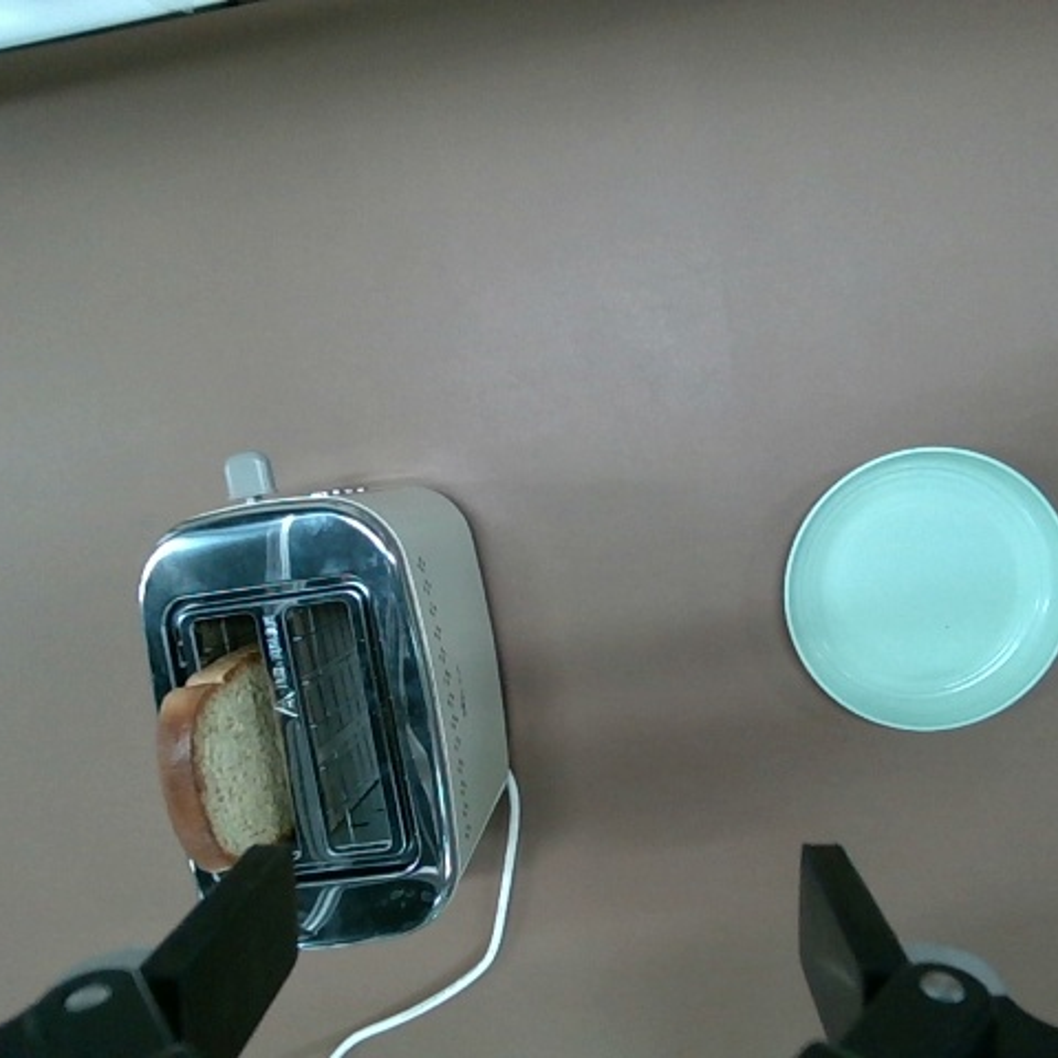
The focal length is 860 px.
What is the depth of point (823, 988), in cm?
13.4
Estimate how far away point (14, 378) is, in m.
0.634
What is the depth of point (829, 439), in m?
0.602
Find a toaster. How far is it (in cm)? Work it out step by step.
Pixel: (351, 585)
Edge pixels: (293, 497), (373, 937)
Span in the image = √((373 − 293)² + (937 − 497)²) = 447 px
True span ≈ 24.4 cm
Depth = focal length × true span ÷ span in the image = 860 × 24.4 ÷ 447 = 46.9 cm
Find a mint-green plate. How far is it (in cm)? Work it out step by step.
Pixel: (931, 571)
Edge pixels: (930, 448), (930, 730)
Span in the image = 730 − 448 = 282 px
True span ≈ 19.9 cm
Depth = focal length × true span ÷ span in the image = 860 × 19.9 ÷ 282 = 60.7 cm
